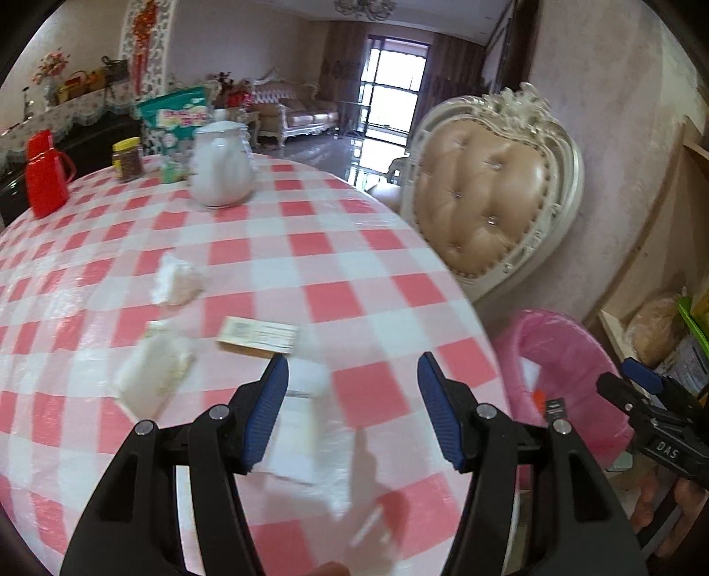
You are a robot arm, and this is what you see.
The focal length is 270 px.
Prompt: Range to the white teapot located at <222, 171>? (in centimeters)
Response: Approximately 35.9 centimeters

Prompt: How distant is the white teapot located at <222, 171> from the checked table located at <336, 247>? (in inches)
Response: Approximately 8.7 inches

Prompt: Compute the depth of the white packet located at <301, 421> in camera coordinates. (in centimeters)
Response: Approximately 17.3 centimeters

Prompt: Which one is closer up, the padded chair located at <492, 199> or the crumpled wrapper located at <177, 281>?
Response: The crumpled wrapper

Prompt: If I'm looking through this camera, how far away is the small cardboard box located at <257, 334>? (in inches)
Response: Approximately 8.9 inches

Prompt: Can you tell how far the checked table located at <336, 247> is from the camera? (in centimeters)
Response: Approximately 37.4 centimeters

